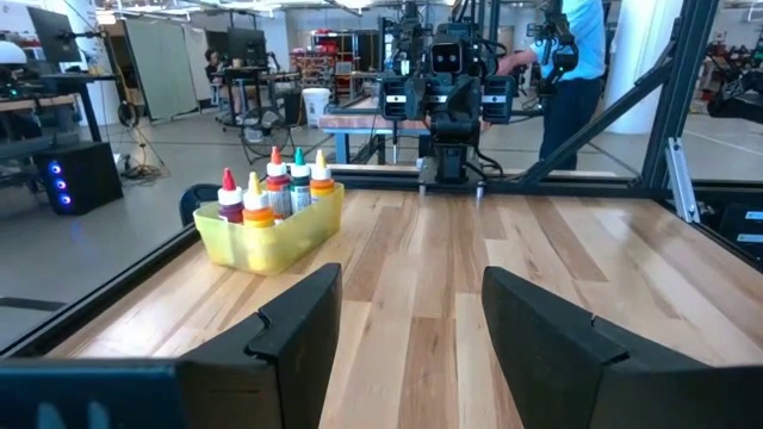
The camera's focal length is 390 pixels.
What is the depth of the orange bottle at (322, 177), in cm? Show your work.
True size: about 6.3 cm
Edges: (322, 153), (322, 197)
Apparent size = 197 - 153 = 44 px
Distance = focal length * true size / apparent size = 390 * 6.3 / 44 = 55.8 cm
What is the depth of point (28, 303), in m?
1.910
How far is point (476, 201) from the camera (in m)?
0.703
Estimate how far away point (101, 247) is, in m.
2.491
